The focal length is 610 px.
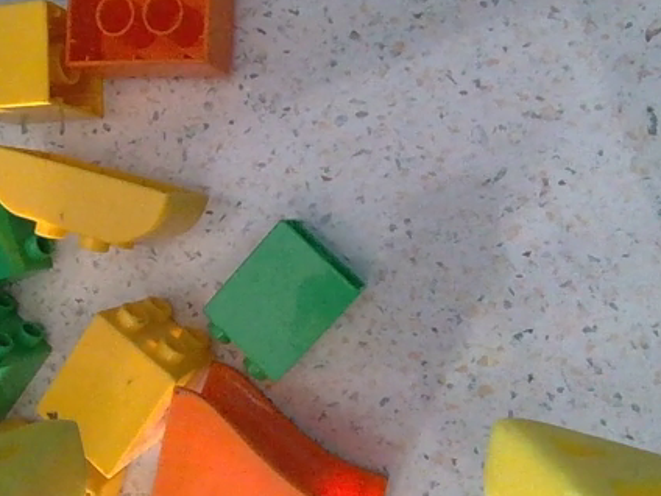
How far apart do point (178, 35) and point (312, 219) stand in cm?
7.0

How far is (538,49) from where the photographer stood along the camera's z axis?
179 millimetres

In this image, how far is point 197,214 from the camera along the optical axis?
195mm

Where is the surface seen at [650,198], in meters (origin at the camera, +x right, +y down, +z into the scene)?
(0.088, -0.014, 0.176)

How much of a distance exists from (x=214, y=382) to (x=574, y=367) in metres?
0.10

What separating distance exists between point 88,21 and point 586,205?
160mm

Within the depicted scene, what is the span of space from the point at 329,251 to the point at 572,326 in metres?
0.07

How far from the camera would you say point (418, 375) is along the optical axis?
190 millimetres

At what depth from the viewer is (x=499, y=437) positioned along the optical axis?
92 millimetres

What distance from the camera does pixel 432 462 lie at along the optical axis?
0.19 meters

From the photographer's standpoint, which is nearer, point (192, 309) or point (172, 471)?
point (172, 471)

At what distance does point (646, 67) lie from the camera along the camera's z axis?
175 mm

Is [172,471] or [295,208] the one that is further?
[295,208]

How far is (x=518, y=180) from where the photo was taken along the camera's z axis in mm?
182

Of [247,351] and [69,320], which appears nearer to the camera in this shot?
[247,351]

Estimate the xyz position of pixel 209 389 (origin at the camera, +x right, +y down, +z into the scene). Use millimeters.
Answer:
(-36, 41, 179)

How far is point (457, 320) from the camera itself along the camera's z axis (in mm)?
187

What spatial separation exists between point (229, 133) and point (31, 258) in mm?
81

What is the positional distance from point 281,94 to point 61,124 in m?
0.08

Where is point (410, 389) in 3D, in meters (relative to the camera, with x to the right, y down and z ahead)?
(0.024, 0.043, 0.191)

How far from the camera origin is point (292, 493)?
0.17 meters
